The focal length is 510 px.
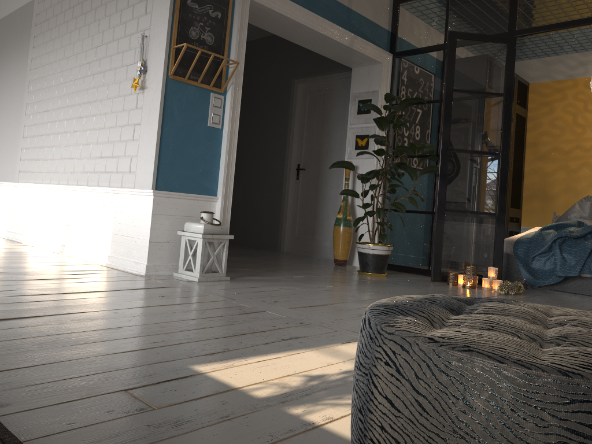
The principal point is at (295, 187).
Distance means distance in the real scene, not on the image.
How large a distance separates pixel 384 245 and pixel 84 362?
11.3ft

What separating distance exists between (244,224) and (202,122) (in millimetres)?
3508

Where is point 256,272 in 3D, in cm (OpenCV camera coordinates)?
(-33, 71, 430)

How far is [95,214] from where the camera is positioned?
4154 millimetres

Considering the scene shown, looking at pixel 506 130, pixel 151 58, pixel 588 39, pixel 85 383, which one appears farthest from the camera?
pixel 588 39

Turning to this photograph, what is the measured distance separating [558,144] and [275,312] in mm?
5754

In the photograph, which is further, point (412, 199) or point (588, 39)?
point (588, 39)

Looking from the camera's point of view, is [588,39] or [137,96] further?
[588,39]

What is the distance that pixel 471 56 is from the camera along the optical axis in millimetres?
4732

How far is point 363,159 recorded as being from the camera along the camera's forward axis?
18.4 ft

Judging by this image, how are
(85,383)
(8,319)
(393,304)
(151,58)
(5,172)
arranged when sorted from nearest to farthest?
1. (393,304)
2. (85,383)
3. (8,319)
4. (151,58)
5. (5,172)

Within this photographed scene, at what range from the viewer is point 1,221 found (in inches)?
222

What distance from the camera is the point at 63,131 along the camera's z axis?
184 inches

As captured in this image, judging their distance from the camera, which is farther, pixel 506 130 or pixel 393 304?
pixel 506 130

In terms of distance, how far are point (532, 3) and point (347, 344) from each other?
4.01 metres

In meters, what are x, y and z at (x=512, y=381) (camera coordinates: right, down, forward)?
(0.29, 0.26, 0.70)

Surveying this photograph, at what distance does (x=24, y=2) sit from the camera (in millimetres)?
5828

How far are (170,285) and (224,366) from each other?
5.31ft

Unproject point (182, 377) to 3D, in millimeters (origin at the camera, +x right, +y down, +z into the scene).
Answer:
(-338, 566, 1523)

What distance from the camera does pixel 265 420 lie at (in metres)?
1.26

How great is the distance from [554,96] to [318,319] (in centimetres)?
594

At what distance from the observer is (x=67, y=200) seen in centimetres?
453

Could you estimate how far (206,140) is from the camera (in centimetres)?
390
